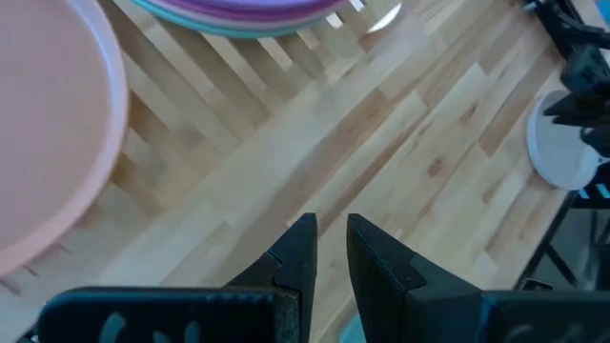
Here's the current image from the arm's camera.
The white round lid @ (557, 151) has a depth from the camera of 58.0 cm.
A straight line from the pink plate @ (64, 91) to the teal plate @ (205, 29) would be 8.2 cm long.
